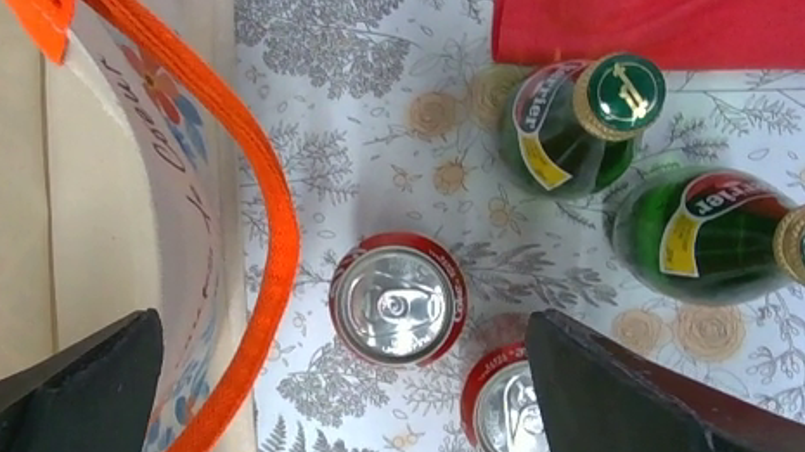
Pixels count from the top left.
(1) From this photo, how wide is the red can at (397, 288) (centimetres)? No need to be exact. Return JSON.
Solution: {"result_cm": 6}
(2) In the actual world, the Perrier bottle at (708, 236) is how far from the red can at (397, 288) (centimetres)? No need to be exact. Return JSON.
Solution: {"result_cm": 13}
